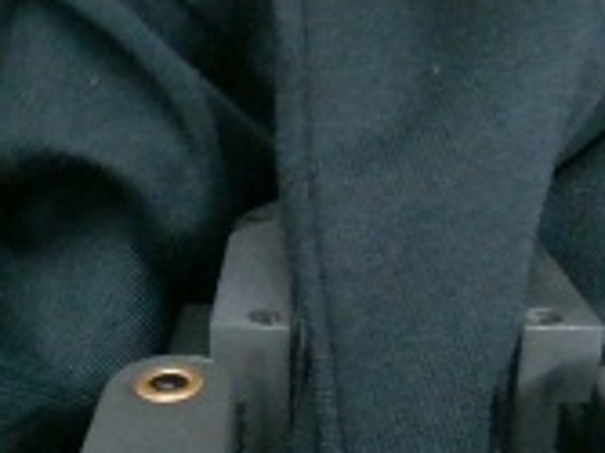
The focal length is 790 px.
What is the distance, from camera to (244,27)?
3.94 inches

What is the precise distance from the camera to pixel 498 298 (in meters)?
0.08

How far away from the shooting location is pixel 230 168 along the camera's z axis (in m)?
0.10

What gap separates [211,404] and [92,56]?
0.05m

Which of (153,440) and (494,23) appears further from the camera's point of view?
(494,23)

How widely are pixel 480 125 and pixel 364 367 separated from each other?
0.03 metres

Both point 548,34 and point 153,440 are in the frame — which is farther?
point 548,34

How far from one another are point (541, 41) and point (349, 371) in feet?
0.14

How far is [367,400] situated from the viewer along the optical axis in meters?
0.08

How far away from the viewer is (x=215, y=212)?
10.0 centimetres

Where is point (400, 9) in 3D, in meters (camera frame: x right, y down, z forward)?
(0.011, -0.024, 0.090)

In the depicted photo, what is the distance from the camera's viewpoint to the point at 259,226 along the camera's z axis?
100 millimetres

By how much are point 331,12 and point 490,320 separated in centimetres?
3.8

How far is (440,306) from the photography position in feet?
0.27

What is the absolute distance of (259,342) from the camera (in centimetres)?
8.0

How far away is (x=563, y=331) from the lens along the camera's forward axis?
81 millimetres

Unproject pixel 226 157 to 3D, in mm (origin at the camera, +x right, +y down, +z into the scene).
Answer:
(-10, -9, 101)

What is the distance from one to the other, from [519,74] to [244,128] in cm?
3.4

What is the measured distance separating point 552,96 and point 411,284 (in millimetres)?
27

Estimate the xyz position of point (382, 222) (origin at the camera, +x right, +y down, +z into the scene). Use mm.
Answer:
(8, 0, 83)
